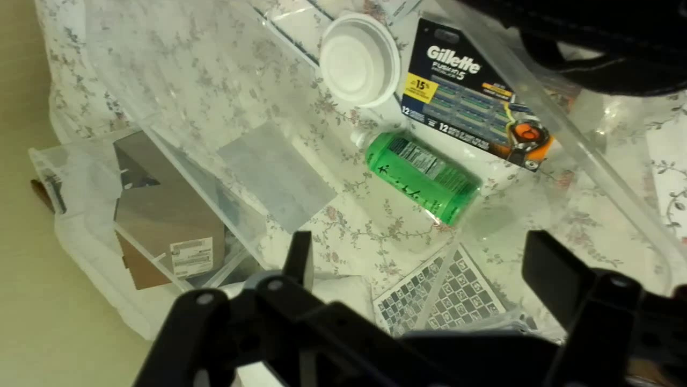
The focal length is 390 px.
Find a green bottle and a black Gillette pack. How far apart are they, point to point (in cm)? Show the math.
Green bottle: at (424, 174), depth ≈ 50.8 cm
Black Gillette pack: at (458, 91), depth ≈ 45.0 cm
Gap across the image ≈ 9.5 cm
Depth gap = 50.8 − 45.0 = 5.8 cm
Distance = √(gap across the image² + depth gap²) = √(9.5² + 5.8²) = 11.1 cm
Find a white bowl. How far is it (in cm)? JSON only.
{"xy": [358, 61], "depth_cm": 49.9}
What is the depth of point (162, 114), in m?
0.851
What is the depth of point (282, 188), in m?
0.501
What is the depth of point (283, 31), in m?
0.584
